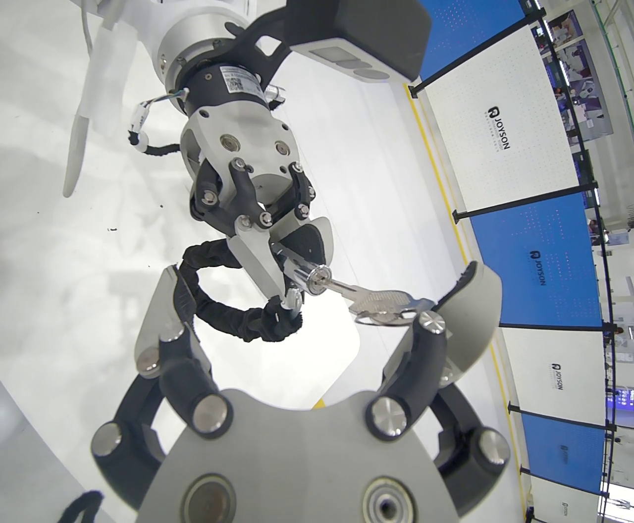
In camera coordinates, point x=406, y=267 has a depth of 1.92 m.
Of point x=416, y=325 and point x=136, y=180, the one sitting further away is point x=136, y=180.
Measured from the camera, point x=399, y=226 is 1.95 m away.
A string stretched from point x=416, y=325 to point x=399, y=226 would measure 2.02 m.
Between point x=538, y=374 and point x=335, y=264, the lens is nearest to point x=335, y=264.
